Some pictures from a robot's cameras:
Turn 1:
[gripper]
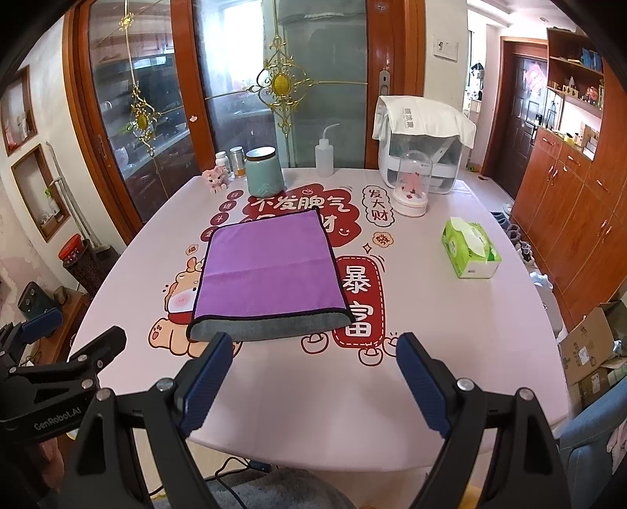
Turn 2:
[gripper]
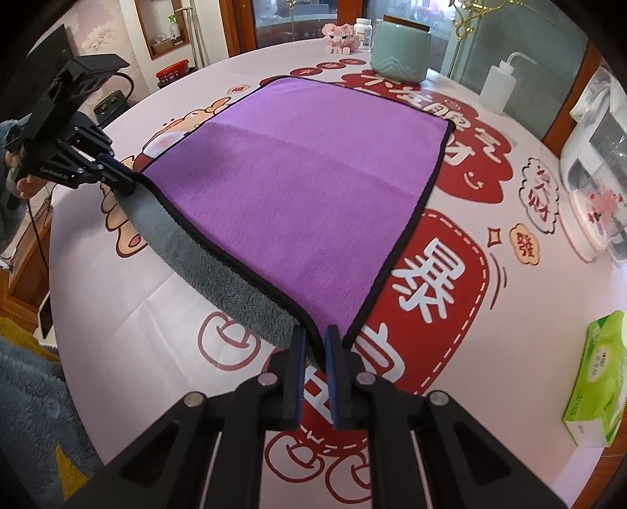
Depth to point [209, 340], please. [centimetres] Roughly 15.1 centimeters.
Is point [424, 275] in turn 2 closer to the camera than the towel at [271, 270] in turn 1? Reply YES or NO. YES.
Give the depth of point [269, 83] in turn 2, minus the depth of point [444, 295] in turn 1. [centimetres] -12.6 centimeters.
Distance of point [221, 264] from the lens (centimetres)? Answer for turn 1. Roughly 50.5 centimeters.
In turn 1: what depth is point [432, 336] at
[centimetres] Roughly 36.9 centimeters.
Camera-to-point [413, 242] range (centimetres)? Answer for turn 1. Roughly 53.2 centimeters.
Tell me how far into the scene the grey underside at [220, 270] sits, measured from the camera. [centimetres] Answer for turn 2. Roughly 14.5 centimeters.
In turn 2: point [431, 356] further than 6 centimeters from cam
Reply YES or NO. YES.
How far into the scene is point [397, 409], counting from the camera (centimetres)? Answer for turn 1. Roughly 29.3 centimeters.
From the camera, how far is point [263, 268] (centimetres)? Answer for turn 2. Roughly 16.9 centimeters.
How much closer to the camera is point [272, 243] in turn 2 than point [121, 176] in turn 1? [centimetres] 76.3 centimeters.
